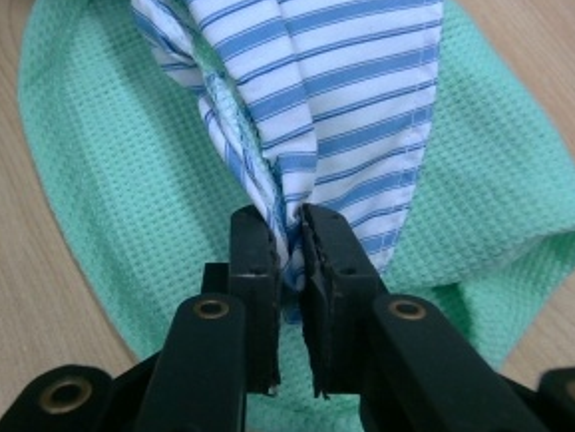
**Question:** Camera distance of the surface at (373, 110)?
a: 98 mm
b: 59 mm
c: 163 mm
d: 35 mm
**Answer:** a

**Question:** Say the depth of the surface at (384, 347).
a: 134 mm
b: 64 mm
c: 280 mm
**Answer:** b

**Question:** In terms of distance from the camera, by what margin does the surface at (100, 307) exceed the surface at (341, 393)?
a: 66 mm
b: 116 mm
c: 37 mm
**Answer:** c

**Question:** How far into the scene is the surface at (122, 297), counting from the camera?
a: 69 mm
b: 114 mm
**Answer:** b

